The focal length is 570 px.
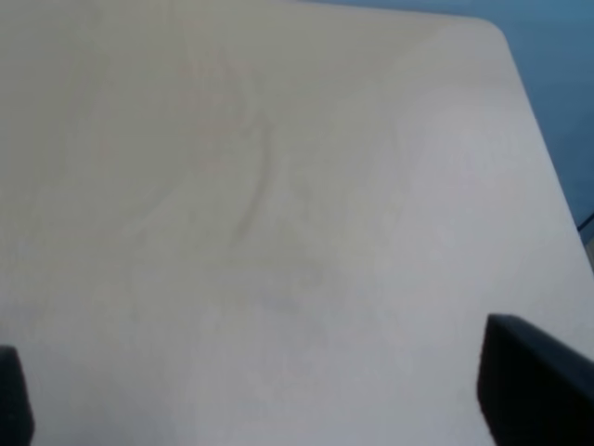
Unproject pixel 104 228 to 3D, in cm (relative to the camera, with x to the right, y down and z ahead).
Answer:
(-14.5, -0.5, 41.8)

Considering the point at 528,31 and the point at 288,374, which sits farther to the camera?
the point at 528,31

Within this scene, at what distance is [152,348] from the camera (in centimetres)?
37.0

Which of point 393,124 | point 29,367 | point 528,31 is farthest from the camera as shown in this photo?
point 528,31

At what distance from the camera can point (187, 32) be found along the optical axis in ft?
1.810

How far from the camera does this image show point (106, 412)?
344 mm

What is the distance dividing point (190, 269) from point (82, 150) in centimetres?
14.2

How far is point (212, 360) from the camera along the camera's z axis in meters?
0.370

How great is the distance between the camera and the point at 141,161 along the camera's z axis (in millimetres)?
457

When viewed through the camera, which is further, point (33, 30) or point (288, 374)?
point (33, 30)

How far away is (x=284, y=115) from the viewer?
0.501m

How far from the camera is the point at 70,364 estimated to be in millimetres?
358

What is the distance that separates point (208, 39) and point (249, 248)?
241 millimetres

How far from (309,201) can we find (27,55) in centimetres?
29.0

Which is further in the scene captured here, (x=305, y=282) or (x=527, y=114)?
(x=527, y=114)

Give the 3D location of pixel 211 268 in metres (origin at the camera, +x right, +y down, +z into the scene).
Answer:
(-0.066, 0.024, 0.408)

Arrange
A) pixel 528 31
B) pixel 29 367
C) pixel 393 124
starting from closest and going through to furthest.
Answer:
pixel 29 367 < pixel 393 124 < pixel 528 31

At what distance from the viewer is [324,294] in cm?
40.5

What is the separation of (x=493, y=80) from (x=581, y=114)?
0.301m

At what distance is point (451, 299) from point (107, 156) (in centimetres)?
28.8

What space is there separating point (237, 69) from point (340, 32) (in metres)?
0.118

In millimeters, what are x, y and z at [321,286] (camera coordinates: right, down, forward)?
(14, 37, 408)

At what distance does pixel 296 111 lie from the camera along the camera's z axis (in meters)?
0.505
